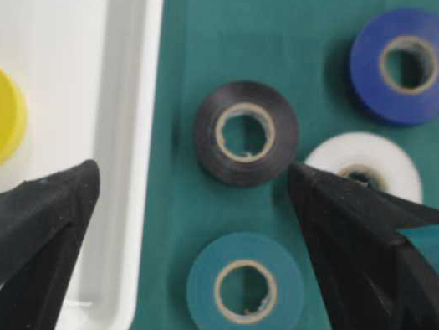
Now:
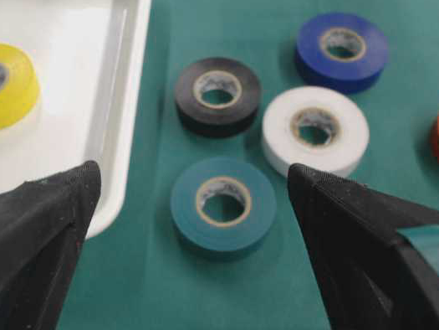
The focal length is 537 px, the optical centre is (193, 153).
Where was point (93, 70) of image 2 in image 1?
[91, 83]
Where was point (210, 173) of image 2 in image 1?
[232, 254]
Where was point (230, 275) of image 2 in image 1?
out of view
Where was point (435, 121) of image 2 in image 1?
out of view
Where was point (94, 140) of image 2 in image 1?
hidden
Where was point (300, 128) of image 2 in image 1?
hidden
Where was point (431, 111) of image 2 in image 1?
out of view
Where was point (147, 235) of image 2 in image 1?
[160, 314]
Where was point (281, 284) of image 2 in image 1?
out of view
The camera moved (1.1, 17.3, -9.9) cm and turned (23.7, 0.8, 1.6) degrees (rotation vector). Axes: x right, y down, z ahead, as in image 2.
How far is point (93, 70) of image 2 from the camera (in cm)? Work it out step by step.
Same point in image 1: (91, 83)
Lens distortion: small
Corrected for the turn = (91, 83) rotated by (-23.7, -0.8, -1.6) degrees = (81, 313)
Disparity in y = 313 − 70 = 243 px
Pixels from centre = 313 − 153 = 160 px
Depth = (focal length × move down − pixels from centre × move ahead) ÷ disparity = (537 × 17.3 − 160 × (-9.9)) ÷ 243 = (9290.1 − (-1584)) ÷ 243 = 10874.1 ÷ 243 = 44.7 cm
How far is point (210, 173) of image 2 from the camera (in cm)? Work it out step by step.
Same point in image 1: (232, 254)
Lens distortion: small
Corrected for the turn = (232, 254) rotated by (-23.7, -0.8, -1.6) degrees = (238, 518)
Disparity in y = 518 − 173 = 345 px
Pixels from centre = 518 − 153 = 365 px
Depth = (focal length × move down − pixels from centre × move ahead) ÷ disparity = (537 × 17.3 − 365 × (-9.9)) ÷ 345 = (9290.1 − (-3613.5)) ÷ 345 = 12903.6 ÷ 345 = 37.4 cm
